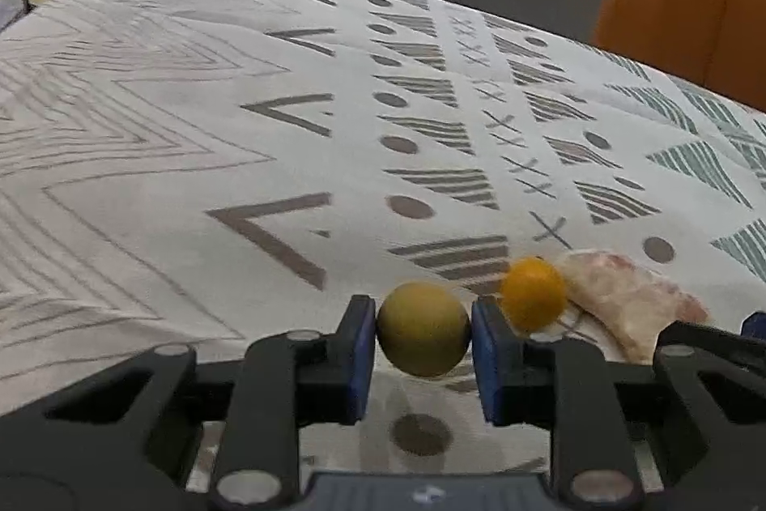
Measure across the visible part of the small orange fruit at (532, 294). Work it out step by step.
Actual size ≈ 2.7 cm
Edge pixels: (512, 262), (551, 324)
Size in the image = √((551 - 512)² + (324 - 262)²) = 73 px
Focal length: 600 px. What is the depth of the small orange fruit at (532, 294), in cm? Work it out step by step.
Depth = focal length × actual size / size in the image = 600 × 2.7 / 73 = 22.2 cm
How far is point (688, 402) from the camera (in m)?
0.075
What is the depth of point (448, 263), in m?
0.221
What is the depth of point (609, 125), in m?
0.374
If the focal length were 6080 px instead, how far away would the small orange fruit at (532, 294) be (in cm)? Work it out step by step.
Depth = focal length × actual size / size in the image = 6080 × 2.7 / 73 = 224.9 cm
